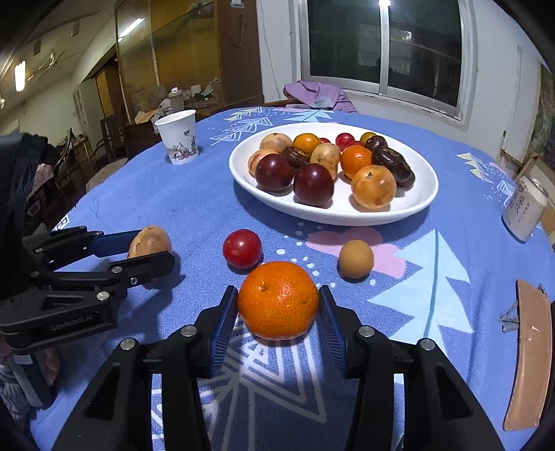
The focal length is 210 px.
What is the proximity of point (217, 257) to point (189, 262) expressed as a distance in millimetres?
26

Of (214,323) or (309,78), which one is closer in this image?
(214,323)

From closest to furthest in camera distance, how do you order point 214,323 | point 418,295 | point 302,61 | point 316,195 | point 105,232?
point 214,323
point 418,295
point 316,195
point 105,232
point 302,61

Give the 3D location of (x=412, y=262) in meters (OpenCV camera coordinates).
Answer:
(0.117, 0.022, 0.160)

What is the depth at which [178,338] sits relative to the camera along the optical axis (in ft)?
0.22

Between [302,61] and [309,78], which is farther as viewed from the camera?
[309,78]

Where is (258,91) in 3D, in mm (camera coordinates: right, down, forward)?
(-138, -990, 1209)

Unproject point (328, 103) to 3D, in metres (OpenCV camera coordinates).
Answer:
(0.246, -0.655, 0.888)

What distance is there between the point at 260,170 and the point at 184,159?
0.20m

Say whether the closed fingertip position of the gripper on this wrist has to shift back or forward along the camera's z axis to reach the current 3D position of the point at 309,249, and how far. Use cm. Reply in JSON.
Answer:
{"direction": "forward", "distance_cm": 4.9}

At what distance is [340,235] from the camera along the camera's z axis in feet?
0.61

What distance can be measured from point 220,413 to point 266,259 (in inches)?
4.82

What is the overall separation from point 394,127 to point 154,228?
524mm

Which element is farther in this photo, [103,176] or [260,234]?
[103,176]

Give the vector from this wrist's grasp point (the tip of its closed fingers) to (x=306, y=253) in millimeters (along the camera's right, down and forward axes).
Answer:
(22, -22, 47)

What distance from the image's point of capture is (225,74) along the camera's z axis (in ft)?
2.99

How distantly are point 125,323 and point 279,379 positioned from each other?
0.421 ft

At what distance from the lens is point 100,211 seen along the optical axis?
0.24m

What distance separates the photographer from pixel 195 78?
3.630 ft

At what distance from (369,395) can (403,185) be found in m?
0.23

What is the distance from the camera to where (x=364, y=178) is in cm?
18.3

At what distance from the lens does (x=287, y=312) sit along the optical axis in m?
0.10

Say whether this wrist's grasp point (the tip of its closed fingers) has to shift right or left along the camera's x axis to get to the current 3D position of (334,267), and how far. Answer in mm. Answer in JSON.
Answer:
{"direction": "right", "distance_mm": 43}

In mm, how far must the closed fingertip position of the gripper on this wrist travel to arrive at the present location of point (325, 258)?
58

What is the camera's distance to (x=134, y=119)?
1.33 metres

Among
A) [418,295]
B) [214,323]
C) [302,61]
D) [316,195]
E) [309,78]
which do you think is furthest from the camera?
[309,78]

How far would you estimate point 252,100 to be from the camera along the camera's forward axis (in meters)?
1.19
